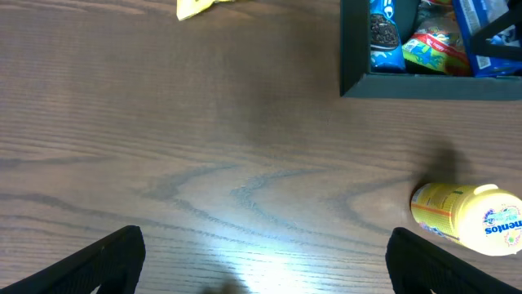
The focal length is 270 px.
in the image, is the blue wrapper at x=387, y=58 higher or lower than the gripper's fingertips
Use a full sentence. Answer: The blue wrapper at x=387, y=58 is higher in the image.
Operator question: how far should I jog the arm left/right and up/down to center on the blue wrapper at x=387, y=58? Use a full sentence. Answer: In the wrist camera view, aligning the jaws with the blue wrapper at x=387, y=58 takes a move of 4.8 in to the right and 1.4 in up.
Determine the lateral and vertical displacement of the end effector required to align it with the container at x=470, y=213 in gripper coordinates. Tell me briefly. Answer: It's 6.7 in to the right and 2.8 in down.
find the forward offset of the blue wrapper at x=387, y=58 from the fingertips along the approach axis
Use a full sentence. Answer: Projected onto the approach axis, the distance from the fingertips to the blue wrapper at x=387, y=58 comes to 7.9 in.
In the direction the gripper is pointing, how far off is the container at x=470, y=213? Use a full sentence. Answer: Along the gripper's pointing direction, the container at x=470, y=213 lies ahead of the fingertips by 3.8 in.
